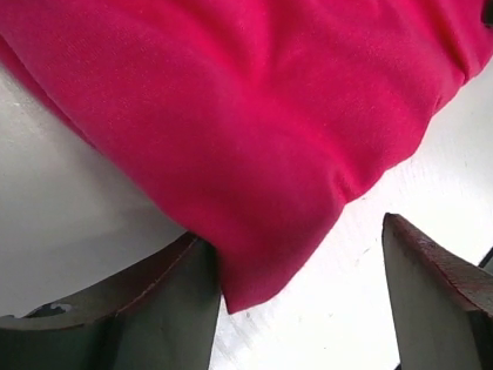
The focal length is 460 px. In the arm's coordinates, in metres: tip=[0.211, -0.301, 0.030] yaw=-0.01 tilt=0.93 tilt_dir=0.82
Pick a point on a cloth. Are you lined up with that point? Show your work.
Cloth: pixel (256, 45)
Where the gripper would land if it went straight down: (298, 232)
Offset right in the picture: about -0.011 m
Offset up in the picture: about 0.059 m
Picture right, in the arm's axes = (cos(yaw), sin(yaw)) = (cos(-0.01), sin(-0.01)) = (1.000, -0.010)
Picture up, in the arm's axes = (-sin(yaw), cos(yaw)) = (0.010, 1.000)
Move = offset right * picture right + offset up * picture up = -0.011 * (1.000, -0.010) + 0.059 * (0.010, 1.000) = (-0.010, 0.059) m
Goal = tip + move = (0.211, -0.301) + (-0.010, 0.059) = (0.201, -0.242) m
Distance to move = sqrt((-0.010)^2 + 0.059^2) = 0.060 m
Lined up (within 0.02 m)? 0.060 >= 0.02, so no
